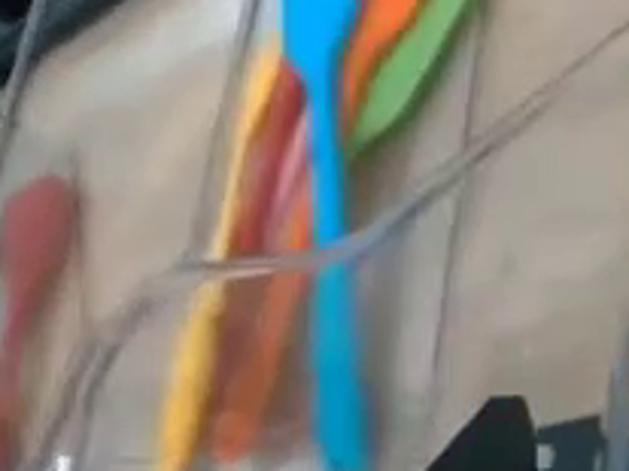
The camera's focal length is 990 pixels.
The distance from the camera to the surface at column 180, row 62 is 491 mm.
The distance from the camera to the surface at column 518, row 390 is 247 mm.
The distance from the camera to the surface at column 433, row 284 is 287 mm.
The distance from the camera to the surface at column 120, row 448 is 410 mm.
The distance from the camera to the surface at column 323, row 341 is 297 mm.
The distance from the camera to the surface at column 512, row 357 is 252 mm.
